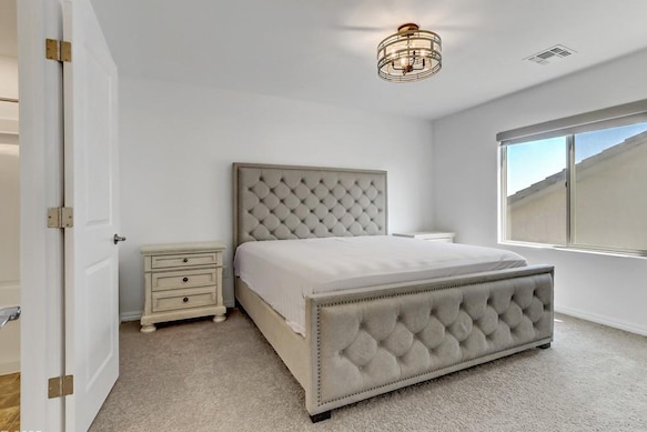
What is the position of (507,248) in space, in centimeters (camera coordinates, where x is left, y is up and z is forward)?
(-226, -39, 376)

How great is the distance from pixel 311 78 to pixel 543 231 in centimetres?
311

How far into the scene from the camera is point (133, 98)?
3.21m

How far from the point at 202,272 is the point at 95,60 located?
6.20ft

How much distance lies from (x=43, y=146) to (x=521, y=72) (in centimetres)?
371

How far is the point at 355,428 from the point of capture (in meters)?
1.55

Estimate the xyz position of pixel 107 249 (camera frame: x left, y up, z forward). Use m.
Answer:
(1.24, -0.19, 1.86)

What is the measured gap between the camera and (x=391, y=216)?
4563mm

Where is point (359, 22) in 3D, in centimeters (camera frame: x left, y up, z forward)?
(-26, 138, 222)

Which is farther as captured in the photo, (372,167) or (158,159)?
(372,167)

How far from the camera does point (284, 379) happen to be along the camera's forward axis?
6.60 ft

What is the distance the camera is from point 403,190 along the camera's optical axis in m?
4.64

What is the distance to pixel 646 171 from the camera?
104 inches

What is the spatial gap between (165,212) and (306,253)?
1750mm

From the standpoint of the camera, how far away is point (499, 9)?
205 centimetres

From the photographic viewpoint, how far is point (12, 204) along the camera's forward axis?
2.22 meters

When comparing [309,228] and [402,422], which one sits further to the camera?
[309,228]

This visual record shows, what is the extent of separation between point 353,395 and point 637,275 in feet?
9.11

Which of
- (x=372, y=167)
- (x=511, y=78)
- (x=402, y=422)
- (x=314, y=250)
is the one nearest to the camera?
(x=402, y=422)

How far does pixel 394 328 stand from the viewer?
5.72ft

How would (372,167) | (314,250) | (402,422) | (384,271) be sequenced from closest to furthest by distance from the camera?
1. (402,422)
2. (384,271)
3. (314,250)
4. (372,167)

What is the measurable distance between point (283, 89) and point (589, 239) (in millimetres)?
3561
